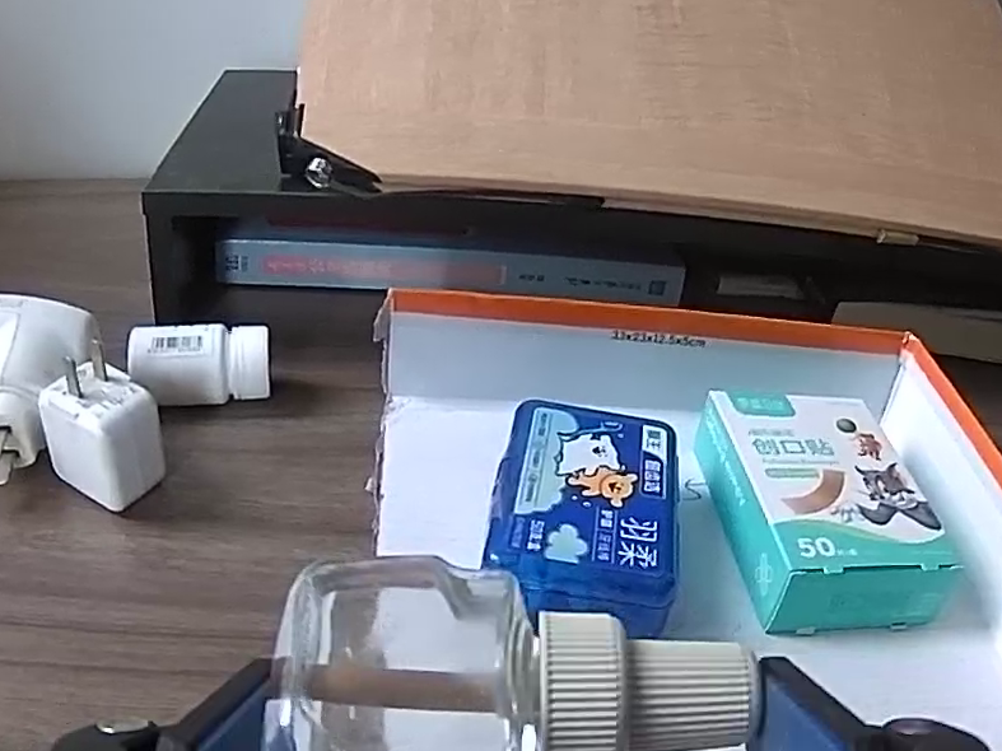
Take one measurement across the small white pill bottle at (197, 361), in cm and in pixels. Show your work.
Actual span ~ 3.1 cm
Edges: (197, 325), (197, 406)
Span in the image = 406 - 325 = 81 px
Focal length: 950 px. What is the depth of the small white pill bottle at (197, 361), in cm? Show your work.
Distance = focal length * actual span / span in the image = 950 * 3.1 / 81 = 36.4 cm
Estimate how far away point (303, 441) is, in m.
0.357
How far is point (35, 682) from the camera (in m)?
0.251
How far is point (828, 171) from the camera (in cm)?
38.2
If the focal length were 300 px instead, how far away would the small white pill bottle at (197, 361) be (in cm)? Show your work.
Distance = focal length * actual span / span in the image = 300 * 3.1 / 81 = 11.5 cm
